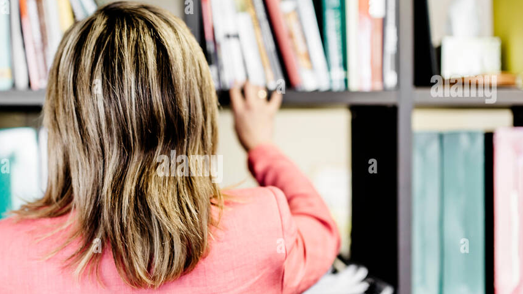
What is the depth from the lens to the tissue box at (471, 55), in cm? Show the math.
Opposite edges: (440, 57), (501, 57)
Real size across the view ≈ 12.6 cm
Size in pixels = 501 − 440 = 61 px
Focal length ≈ 500 px
Depth = focal length × real size ÷ size in pixels = 500 × 12.6 ÷ 61 = 103.3 cm
